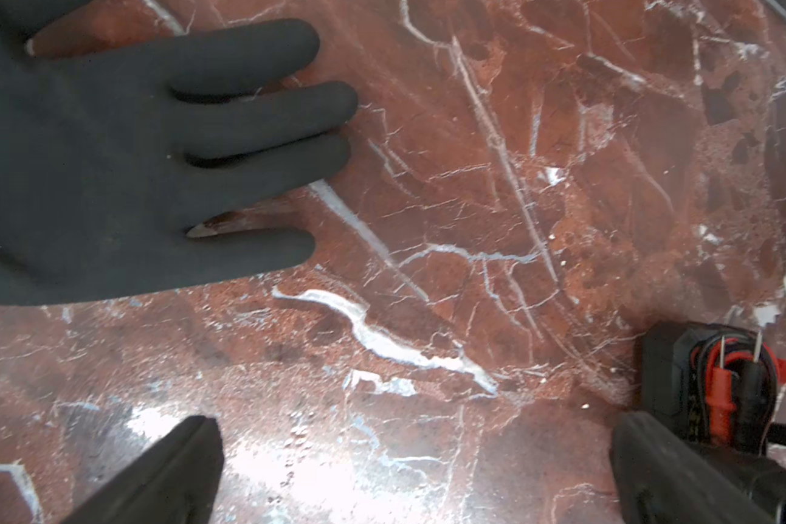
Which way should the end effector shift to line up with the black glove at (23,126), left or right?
Left
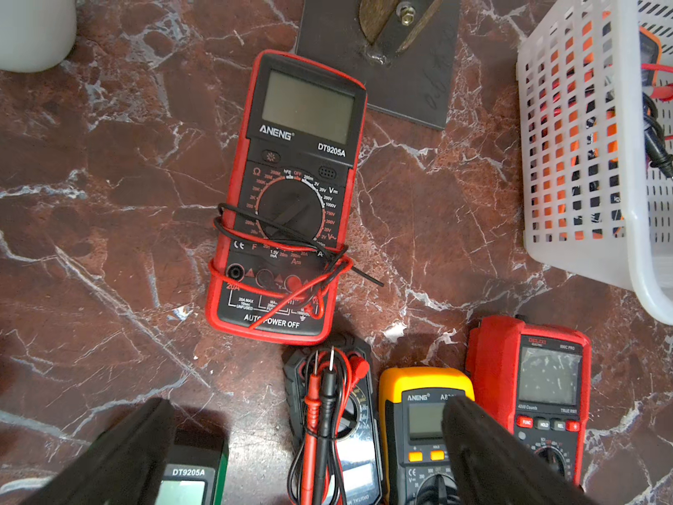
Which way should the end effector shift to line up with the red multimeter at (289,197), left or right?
Left
